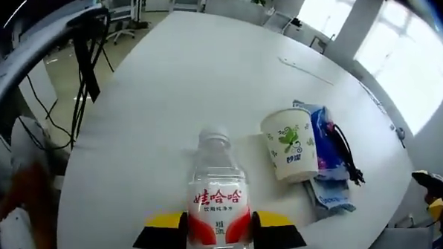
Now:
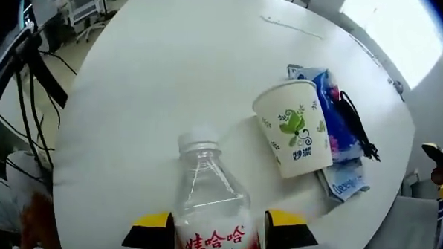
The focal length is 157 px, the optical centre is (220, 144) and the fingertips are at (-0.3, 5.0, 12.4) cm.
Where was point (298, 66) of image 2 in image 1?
[301, 102]
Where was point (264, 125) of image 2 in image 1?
[267, 139]
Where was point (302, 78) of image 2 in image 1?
[300, 107]
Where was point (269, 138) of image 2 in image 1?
[270, 148]
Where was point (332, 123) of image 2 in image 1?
[323, 147]
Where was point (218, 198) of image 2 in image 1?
[224, 169]
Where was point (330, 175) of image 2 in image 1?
[317, 189]
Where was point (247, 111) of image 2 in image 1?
[255, 129]
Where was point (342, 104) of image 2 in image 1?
[333, 134]
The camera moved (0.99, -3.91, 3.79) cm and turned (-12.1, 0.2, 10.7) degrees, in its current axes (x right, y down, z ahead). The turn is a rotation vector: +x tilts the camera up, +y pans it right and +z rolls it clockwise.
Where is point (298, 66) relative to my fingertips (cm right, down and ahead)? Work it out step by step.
In image 1: (301, 102)
Lens distortion: too large to triangulate
Depth by eye ~ 20.4 cm
Right of the camera ~ 12.4 cm
Down from the camera ~ -12.3 cm
From the fingertips = (right, down, depth) - fingertips = (12.4, -12.3, 20.4) - (-0.3, 5.0, 12.4) = (12.7, -17.3, 8.0) cm
Is that point where the fingertips would close? no
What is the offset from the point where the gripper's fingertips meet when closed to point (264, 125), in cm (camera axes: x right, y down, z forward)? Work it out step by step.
In image 1: (267, 139)
Lens distortion: small
Corrected for the turn = (267, 139) rotated by (12.1, -0.2, -10.7) degrees = (263, 96)
Parallax in y = 96 - 125 = -29 px
Pixels from centre = 96 - 144 = -48 px
Depth = (focal length * move down - pixels from centre * move ahead) / parallax = (157 * (-3.91) - (-48) * 3.79) / (-29) = (-613.87 - (-181.92)) / (-29) = -431.95 / (-29) = 14.9 cm
Right of the camera = (x - centre x) * depth / focal length = (264 - 220) * 14.9 / 157 = 4.2 cm
Down from the camera = (y - centre y) * depth / focal length = (125 - 144) * 14.9 / 157 = -1.8 cm
From the fingertips = (right, down, depth) - fingertips = (4.2, -1.8, 14.9) - (-0.3, 5.0, 12.4) = (4.5, -6.8, 2.5) cm
Is that point where the fingertips would close? no
